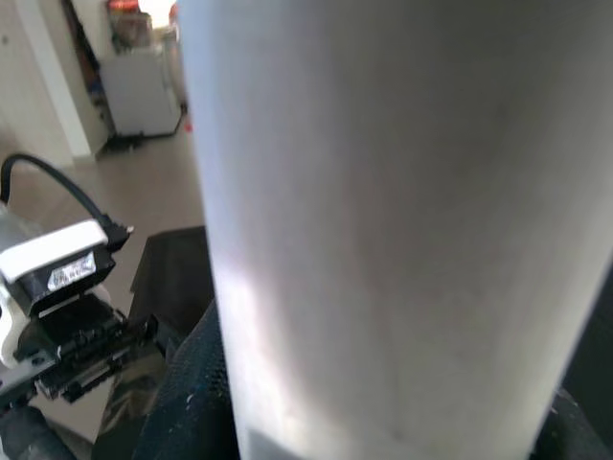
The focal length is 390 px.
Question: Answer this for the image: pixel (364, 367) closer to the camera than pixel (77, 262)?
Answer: Yes

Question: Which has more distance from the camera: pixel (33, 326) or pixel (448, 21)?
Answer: pixel (33, 326)

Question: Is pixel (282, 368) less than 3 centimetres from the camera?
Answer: No

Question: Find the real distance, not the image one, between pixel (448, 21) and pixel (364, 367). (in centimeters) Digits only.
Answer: 4.5

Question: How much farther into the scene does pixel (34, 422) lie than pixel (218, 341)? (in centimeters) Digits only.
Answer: 11.9

